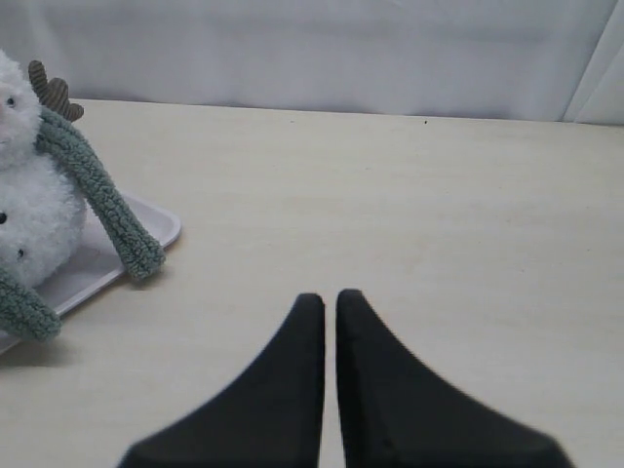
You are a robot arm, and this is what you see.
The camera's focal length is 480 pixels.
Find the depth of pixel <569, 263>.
Measured from the camera, pixel <569, 263> is 0.43 metres away.

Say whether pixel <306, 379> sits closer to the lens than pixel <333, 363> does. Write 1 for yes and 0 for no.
1

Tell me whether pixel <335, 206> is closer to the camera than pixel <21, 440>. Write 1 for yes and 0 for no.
0

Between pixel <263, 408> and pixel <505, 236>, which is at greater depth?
Of the pair pixel <263, 408> and pixel <505, 236>, the one farther out is pixel <505, 236>.

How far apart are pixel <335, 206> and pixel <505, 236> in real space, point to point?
Pixel <335, 206> and pixel <505, 236> sit about 0.17 metres from each other.

